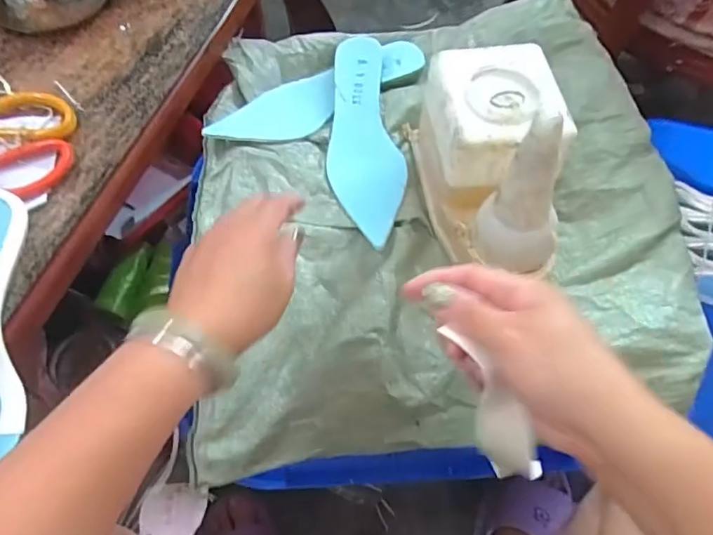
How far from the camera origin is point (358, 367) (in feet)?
1.52

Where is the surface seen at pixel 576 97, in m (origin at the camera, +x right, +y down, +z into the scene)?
(0.228, -0.176, 0.563)

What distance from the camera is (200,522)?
2.360ft

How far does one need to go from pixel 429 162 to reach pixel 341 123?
0.341 feet

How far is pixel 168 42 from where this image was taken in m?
0.54

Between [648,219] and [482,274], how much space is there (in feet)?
0.93

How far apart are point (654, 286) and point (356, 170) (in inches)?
11.70

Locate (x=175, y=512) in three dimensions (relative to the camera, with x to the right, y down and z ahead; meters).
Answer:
(-0.239, 0.322, 0.716)

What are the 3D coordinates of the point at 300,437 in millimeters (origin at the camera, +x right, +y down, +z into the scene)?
(-49, 146, 469)

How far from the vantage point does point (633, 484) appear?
26.6cm

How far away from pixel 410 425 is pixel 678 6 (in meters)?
0.69

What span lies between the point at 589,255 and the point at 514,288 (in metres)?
0.24

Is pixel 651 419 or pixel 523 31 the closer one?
pixel 651 419

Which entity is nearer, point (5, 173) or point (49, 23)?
point (5, 173)

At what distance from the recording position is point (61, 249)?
449 mm

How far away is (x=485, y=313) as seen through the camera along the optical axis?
11.72 inches

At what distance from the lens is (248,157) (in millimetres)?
548

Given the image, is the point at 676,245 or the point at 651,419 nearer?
the point at 651,419

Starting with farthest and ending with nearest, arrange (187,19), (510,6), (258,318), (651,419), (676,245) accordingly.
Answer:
(510,6) → (187,19) → (676,245) → (258,318) → (651,419)

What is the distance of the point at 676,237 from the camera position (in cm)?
50.0

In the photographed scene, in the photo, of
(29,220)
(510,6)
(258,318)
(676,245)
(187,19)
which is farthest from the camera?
(510,6)

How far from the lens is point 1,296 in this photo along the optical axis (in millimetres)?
405

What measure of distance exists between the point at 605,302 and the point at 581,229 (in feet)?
0.28
